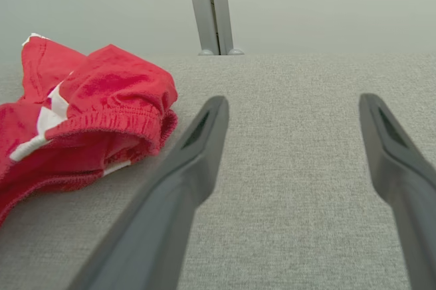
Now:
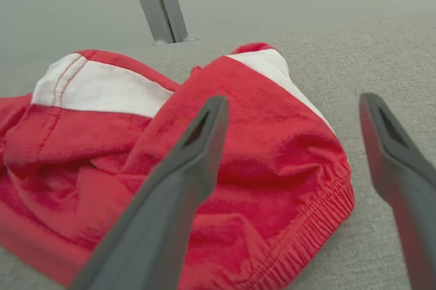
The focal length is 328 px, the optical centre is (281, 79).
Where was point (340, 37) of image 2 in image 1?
[390, 67]
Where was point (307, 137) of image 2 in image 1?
hidden
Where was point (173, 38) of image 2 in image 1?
[219, 50]
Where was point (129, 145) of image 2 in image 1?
hidden
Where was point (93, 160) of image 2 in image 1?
hidden
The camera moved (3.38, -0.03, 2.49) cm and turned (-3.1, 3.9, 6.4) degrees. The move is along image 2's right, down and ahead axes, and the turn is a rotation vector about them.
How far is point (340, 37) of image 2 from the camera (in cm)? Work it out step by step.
In image 1: (390, 67)
Lens distortion: small
Corrected for the turn = (390, 67) rotated by (3.1, -3.9, -6.4) degrees = (363, 39)
Disparity in x = 363 - 340 = 23 px
Pixels from centre = 363 - 281 = 82 px
Depth = (focal length · move right - pixels from centre · move ahead) / disparity = (328 · 3.38 - 82 · 2.49) / 23 = (1108.64 - 204.18) / 23 = 904.46 / 23 = 39.3 cm
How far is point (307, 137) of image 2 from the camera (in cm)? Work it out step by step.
In image 1: hidden, so can't triangulate
Depth by eye ≈ 18.6 cm
